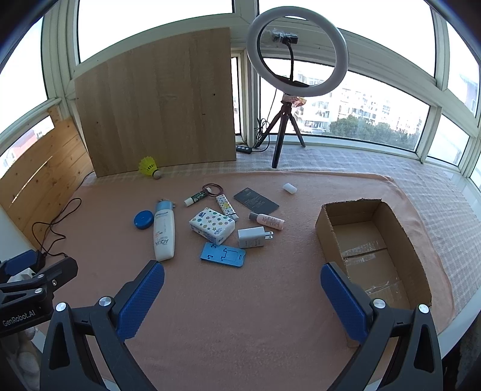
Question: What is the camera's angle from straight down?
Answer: 48 degrees

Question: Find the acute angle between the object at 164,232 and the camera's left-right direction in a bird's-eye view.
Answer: 78 degrees

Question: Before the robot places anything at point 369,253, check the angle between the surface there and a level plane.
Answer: 6 degrees

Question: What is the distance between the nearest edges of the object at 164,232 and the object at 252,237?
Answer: 122 mm

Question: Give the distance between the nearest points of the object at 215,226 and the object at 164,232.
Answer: 35 mm

